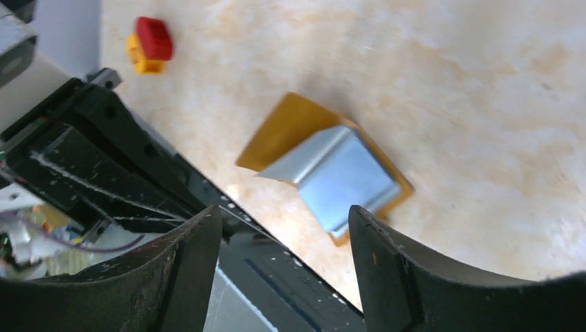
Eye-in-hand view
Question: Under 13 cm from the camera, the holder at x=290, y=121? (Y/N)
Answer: N

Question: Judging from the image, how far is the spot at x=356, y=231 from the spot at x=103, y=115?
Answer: 14.5 cm

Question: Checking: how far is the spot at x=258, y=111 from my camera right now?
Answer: 36.1 cm

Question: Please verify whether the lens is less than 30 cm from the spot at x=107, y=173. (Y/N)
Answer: Y

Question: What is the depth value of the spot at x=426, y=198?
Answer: 25.8 cm

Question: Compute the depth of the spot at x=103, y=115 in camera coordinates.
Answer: 16.1 cm

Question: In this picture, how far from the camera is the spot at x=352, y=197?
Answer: 28.9 cm

